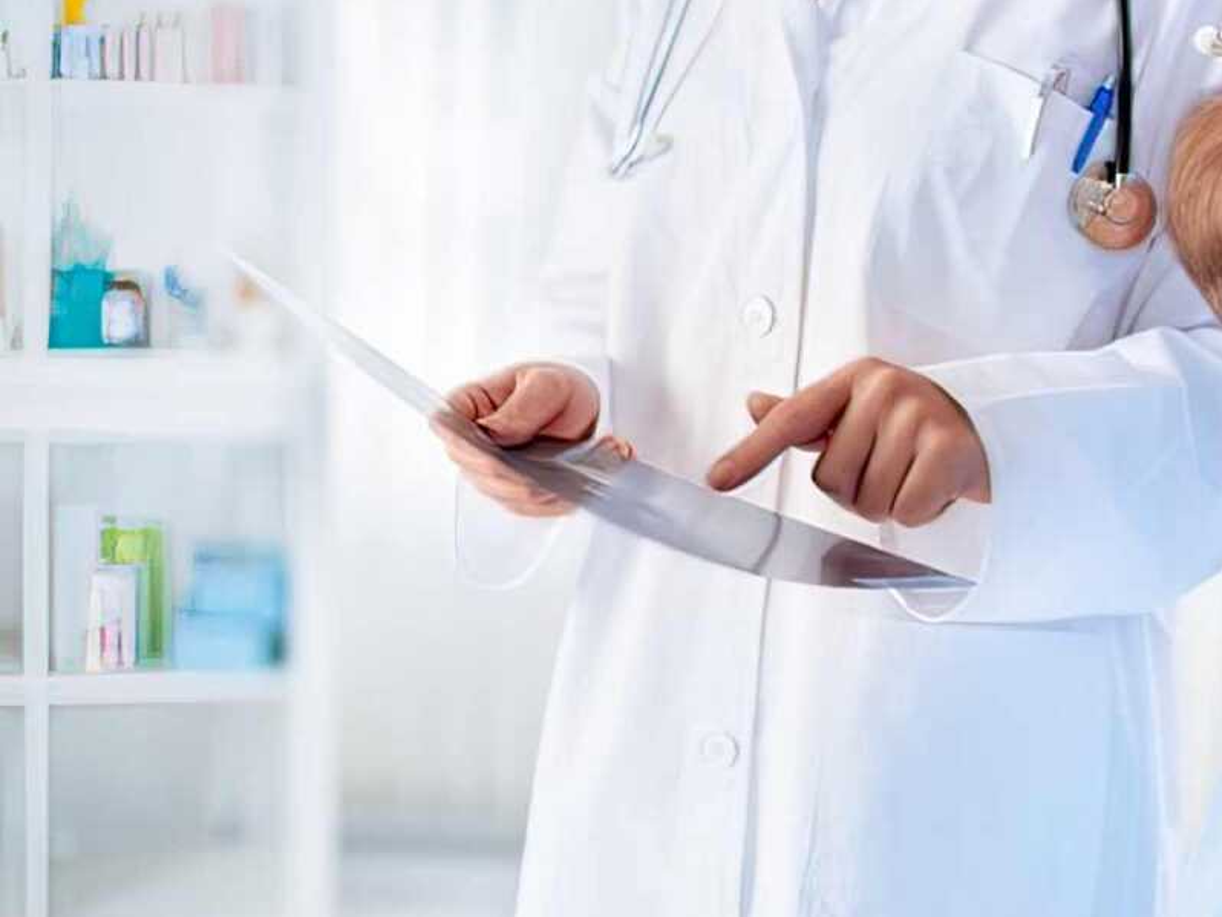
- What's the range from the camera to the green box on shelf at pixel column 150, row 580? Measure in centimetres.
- The depth is 329.5cm.
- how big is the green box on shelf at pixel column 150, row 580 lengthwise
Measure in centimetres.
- About 15.0cm.
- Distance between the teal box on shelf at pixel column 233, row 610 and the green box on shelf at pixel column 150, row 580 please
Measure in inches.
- Estimated: 6.4in.
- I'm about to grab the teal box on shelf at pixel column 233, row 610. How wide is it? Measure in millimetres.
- Best guess: 116mm.
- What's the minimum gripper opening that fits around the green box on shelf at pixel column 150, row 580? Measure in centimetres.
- Roughly 6.6cm.
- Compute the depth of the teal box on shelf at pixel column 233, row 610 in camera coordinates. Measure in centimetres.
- Looks like 344.4cm.
